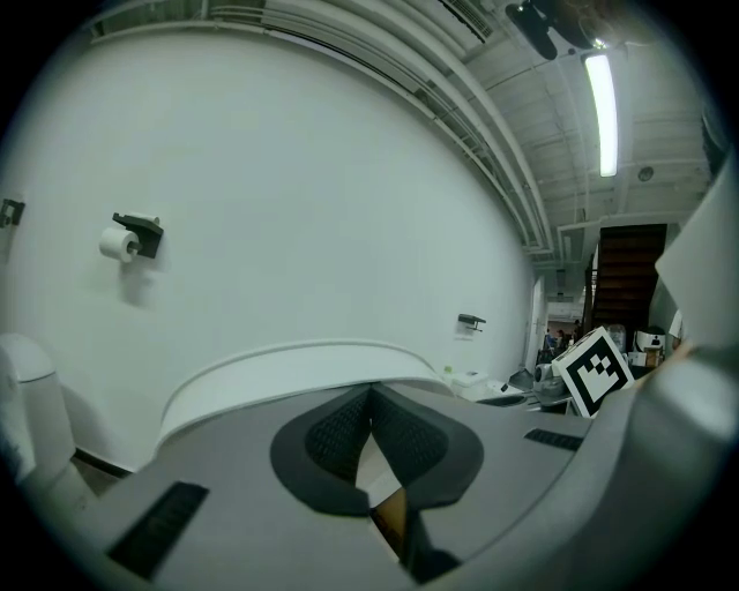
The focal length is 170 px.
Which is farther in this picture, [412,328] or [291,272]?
[412,328]

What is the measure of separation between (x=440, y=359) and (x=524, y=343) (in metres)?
2.842

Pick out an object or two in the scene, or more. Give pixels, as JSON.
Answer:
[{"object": "lid", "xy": [25, 360]}]

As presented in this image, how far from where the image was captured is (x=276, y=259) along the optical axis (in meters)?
0.543

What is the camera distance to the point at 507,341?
71.25 inches

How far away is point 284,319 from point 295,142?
2.303ft

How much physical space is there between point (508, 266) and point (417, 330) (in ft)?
5.760

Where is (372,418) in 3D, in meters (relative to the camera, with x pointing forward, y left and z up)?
(0.093, -0.003, -0.073)

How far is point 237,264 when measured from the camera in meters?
0.476

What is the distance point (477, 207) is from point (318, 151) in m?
1.412

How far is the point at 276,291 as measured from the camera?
0.546 meters

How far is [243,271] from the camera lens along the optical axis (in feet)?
1.600

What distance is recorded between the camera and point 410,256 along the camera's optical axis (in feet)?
2.833

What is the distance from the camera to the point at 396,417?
0.074 metres

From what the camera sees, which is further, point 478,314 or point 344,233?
point 478,314

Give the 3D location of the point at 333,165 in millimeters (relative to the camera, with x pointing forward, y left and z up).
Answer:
(632, 142, 563)

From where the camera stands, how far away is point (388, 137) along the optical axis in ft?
2.582

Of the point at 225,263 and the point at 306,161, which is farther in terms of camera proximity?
the point at 306,161
